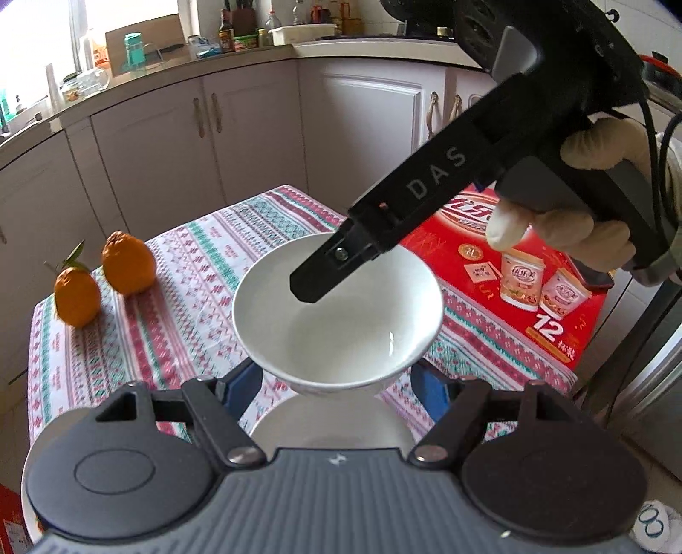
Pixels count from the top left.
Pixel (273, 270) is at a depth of 18 centimetres.
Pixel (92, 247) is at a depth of 82 centimetres.
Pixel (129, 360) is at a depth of 31 centimetres.
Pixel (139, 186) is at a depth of 84 centimetres.
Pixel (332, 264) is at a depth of 12 centimetres.
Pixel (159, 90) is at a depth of 72 centimetres.
